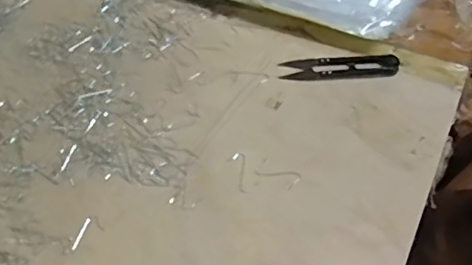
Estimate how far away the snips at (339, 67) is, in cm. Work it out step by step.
Endpoints: (280, 67), (399, 62)
Actual size ≈ 10.7 cm
Apparent size = √((399 - 280)² + (67 - 62)²) = 119 px
Focal length ≈ 550 px
Distance = focal length · actual size / apparent size = 550 · 10.7 / 119 = 49.5 cm
